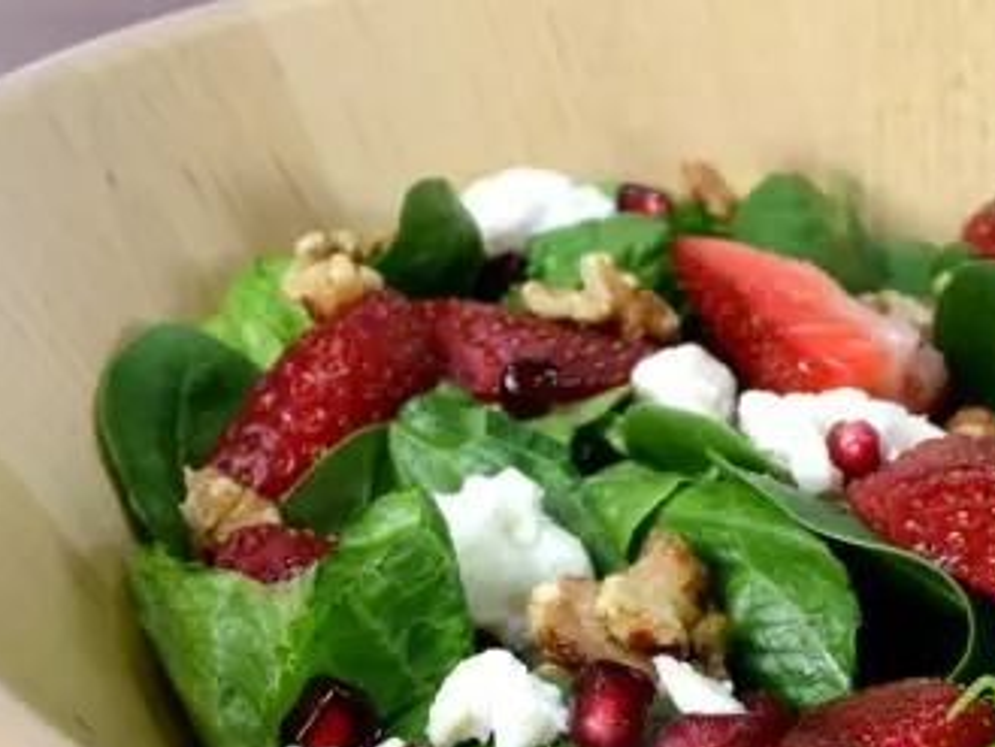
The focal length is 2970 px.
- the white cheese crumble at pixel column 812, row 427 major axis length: 23 mm
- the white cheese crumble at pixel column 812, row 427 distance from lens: 334 mm
